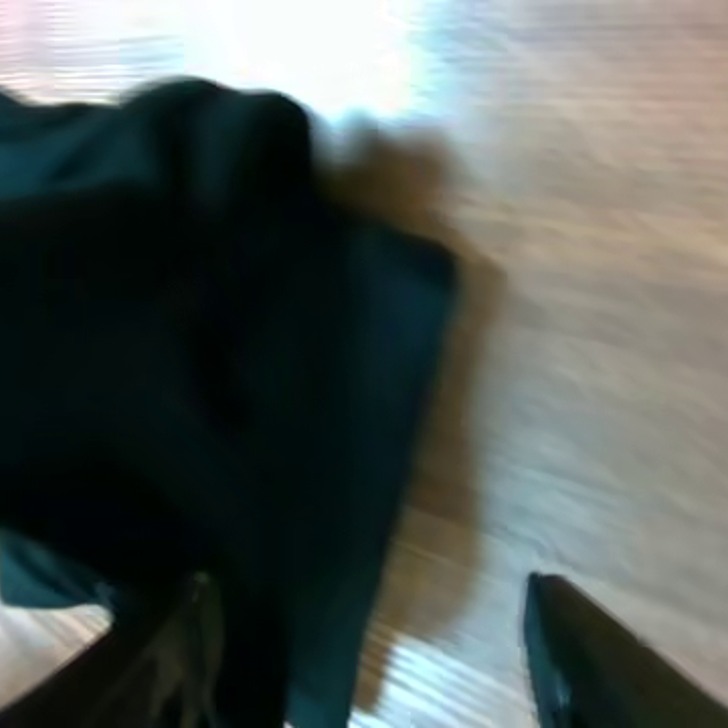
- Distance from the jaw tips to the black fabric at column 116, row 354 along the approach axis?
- ~6.8 centimetres.
